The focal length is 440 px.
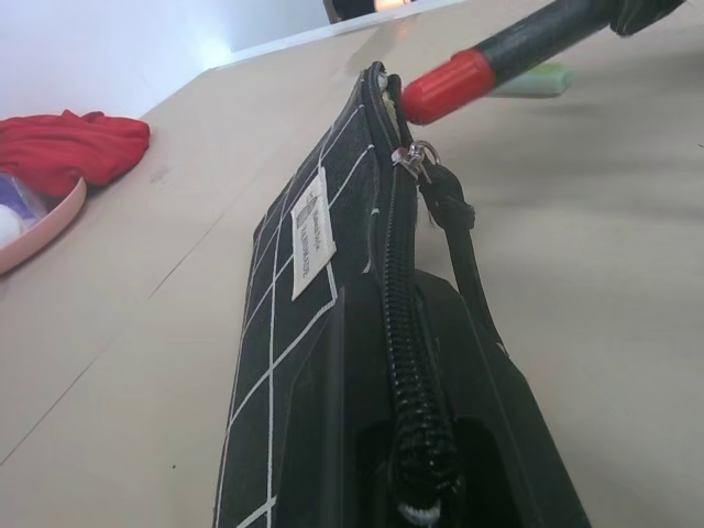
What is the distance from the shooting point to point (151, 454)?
0.184 metres

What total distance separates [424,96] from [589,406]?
12.3 cm

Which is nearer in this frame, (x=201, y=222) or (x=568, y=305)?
(x=568, y=305)

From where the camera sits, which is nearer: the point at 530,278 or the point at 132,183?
the point at 530,278

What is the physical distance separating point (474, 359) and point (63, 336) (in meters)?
0.305

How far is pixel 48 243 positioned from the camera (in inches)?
16.69

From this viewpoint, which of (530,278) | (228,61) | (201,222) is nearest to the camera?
(530,278)

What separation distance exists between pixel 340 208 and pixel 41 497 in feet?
0.598

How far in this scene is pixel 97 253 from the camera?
0.369m

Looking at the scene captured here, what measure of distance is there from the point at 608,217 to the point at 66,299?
356 mm

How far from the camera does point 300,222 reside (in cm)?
18.0

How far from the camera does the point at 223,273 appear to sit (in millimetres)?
275

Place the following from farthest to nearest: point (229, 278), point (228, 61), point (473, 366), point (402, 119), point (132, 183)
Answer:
point (228, 61), point (132, 183), point (229, 278), point (402, 119), point (473, 366)

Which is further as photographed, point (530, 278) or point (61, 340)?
point (61, 340)

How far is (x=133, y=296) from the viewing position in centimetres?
29.2

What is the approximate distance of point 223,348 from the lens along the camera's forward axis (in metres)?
0.220

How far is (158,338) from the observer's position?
9.69 inches

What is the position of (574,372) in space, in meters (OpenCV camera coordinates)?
(0.075, 0.037, 0.148)

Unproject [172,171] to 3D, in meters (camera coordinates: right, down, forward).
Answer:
(-0.193, -0.099, 0.463)

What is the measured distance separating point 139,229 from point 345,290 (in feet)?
1.157

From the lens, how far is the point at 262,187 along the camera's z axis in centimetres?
35.1

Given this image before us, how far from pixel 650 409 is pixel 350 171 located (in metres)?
0.121

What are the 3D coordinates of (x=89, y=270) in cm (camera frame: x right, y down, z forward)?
(-21.3, 0.5, 34.9)
